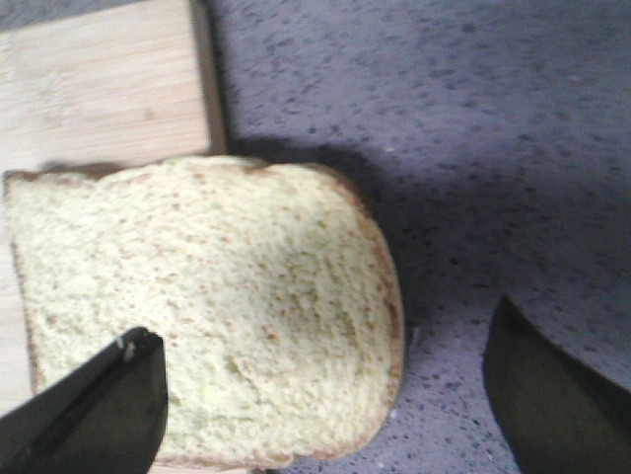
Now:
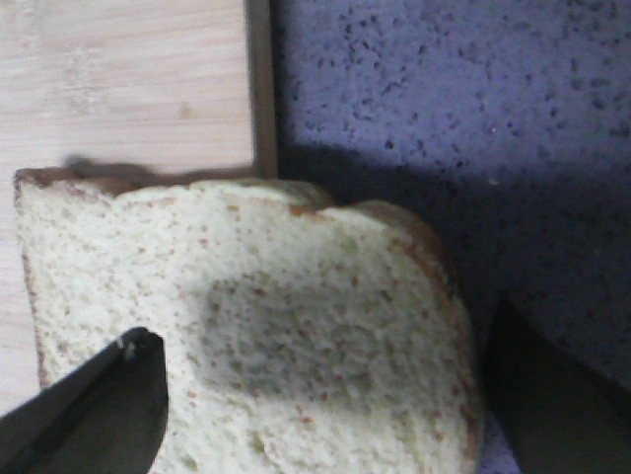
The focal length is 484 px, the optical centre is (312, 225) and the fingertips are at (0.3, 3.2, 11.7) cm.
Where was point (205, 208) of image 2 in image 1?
[176, 178]
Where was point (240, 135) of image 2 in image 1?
[196, 128]
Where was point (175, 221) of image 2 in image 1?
[150, 192]
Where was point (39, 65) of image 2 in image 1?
[16, 90]
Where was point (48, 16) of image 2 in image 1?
[24, 50]
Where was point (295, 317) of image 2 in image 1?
[255, 253]
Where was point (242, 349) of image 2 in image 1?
[214, 287]
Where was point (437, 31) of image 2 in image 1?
[336, 45]
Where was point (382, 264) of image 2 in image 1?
[316, 201]
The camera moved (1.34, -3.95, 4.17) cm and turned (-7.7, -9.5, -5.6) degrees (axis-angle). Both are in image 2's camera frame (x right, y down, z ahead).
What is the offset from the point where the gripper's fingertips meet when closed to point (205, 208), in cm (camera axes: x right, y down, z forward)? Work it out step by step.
In image 1: (176, 178)
Lens distortion: small
Corrected for the turn = (176, 178) rotated by (7.7, 9.5, 5.6) degrees = (266, 104)
Parallax in y = 104 - 208 = -104 px
Pixels from centre = 104 - 225 = -121 px
Depth = (focal length * move down - pixels from centre * move ahead) / parallax = (484 * (-3.95) - (-121) * 4.17) / (-104) = (-1911.8 - (-504.57)) / (-104) = -1407.23 / (-104) = 13.5 cm
Right of the camera = (x - centre x) * depth / focal length = (205 - 312) * 13.5 / 484 = -3.0 cm
Down from the camera = (y - centre y) * depth / focal length = (208 - 225) * 13.5 / 484 = -0.5 cm
Offset = (right, down, depth) - fingertips = (-3.0, -0.5, 13.5) - (0.3, 3.2, 11.7) = (-3.3, -3.7, 1.8) cm
Between the fingers? no
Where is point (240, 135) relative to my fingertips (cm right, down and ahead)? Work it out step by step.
In image 1: (196, 128)
Lens distortion: small
Corrected for the turn = (196, 128) rotated by (7.7, 9.5, 5.6) degrees = (289, 54)
Parallax in y = 54 - 135 = -81 px
Pixels from centre = 54 - 225 = -171 px
Depth = (focal length * move down - pixels from centre * move ahead) / parallax = (484 * (-3.95) - (-171) * 4.17) / (-81) = (-1911.8 - (-713.07)) / (-81) = -1198.73 / (-81) = 14.8 cm
Right of the camera = (x - centre x) * depth / focal length = (240 - 312) * 14.8 / 484 = -2.2 cm
Down from the camera = (y - centre y) * depth / focal length = (135 - 225) * 14.8 / 484 = -2.8 cm
Offset = (right, down, depth) - fingertips = (-2.2, -2.8, 14.8) - (0.3, 3.2, 11.7) = (-2.5, -6.0, 3.1) cm
Between the fingers? no
